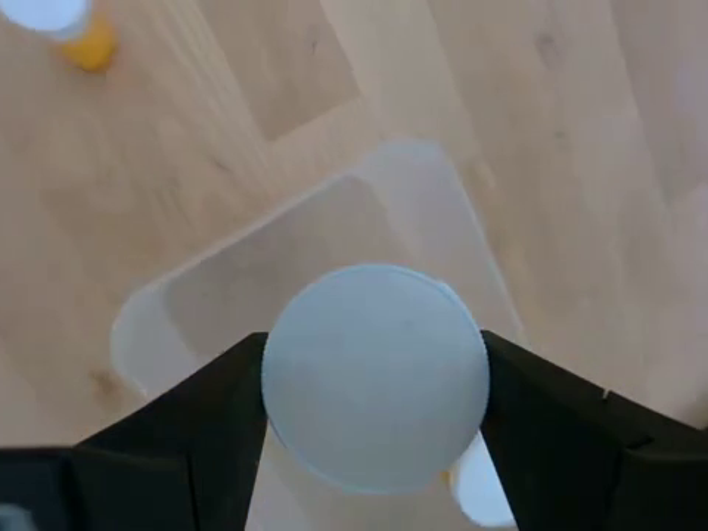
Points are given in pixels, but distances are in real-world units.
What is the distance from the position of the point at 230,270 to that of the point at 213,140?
57 mm

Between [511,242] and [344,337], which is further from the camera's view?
[511,242]

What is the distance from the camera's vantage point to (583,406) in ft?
0.231

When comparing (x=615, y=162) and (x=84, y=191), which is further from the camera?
(x=615, y=162)

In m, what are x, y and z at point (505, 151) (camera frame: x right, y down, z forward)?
(0.075, -0.057, 0.246)

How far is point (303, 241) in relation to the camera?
220 millimetres

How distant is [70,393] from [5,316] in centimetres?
4.2

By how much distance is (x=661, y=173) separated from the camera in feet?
0.919

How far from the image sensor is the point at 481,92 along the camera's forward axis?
0.236 metres

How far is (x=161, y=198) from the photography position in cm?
19.6

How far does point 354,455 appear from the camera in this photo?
90mm

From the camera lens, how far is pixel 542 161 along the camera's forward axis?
0.254 metres

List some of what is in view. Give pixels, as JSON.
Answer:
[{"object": "clear bin", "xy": [304, 251]}]

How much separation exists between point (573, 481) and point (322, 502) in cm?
20.5

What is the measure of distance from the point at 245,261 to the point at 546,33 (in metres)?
0.185

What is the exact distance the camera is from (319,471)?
0.089 m

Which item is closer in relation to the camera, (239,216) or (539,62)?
(239,216)

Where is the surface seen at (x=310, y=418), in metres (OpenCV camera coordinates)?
(-0.008, 0.029, 0.089)
